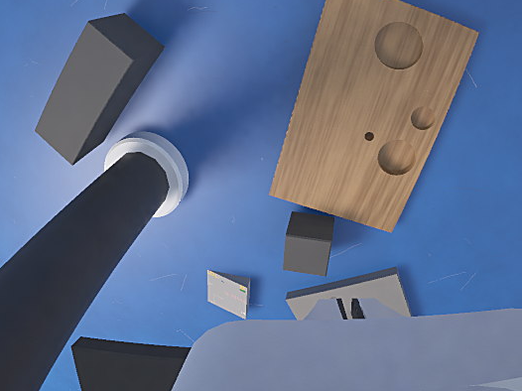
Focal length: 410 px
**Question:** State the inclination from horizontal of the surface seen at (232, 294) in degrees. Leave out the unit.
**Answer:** 18

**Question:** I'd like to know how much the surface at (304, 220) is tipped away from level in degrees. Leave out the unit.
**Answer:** 90

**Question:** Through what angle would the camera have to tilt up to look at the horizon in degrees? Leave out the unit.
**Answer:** 58

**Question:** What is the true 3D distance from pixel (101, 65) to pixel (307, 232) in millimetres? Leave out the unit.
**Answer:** 231

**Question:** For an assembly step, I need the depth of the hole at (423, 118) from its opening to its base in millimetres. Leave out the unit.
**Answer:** 7

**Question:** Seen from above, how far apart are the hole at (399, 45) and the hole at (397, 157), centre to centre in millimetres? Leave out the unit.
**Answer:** 98

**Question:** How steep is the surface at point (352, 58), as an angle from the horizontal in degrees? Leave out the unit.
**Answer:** 0

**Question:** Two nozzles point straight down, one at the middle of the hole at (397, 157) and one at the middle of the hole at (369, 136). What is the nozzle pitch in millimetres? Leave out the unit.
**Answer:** 32

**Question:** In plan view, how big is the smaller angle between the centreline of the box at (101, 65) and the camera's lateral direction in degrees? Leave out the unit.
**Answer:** 50

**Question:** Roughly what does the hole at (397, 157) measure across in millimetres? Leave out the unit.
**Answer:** 34

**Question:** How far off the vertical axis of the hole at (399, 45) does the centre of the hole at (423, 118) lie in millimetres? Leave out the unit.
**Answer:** 65

